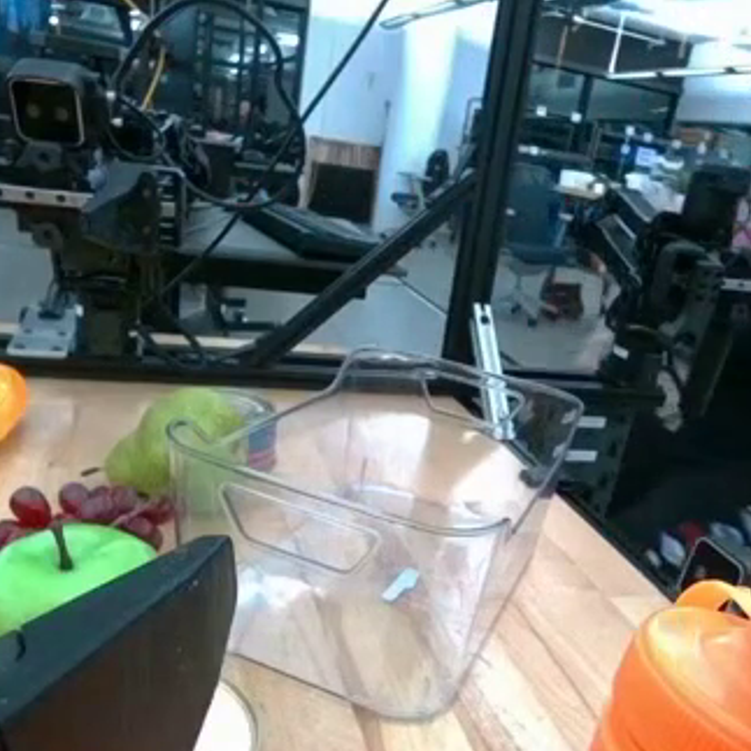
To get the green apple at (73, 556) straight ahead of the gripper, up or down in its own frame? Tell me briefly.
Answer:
Shift down.
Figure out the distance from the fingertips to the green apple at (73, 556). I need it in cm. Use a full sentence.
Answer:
Measured at the fingertips, my distance to the green apple at (73, 556) is 24.6cm.
